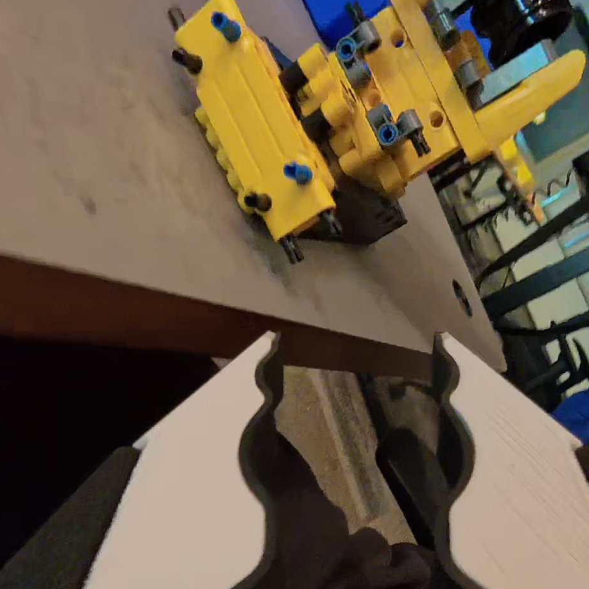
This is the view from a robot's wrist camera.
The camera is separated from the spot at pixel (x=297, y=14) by 38.6cm.
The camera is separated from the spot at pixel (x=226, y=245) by 16.9cm.
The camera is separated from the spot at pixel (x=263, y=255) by 18.5cm.
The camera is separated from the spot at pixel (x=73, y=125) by 14.3cm.
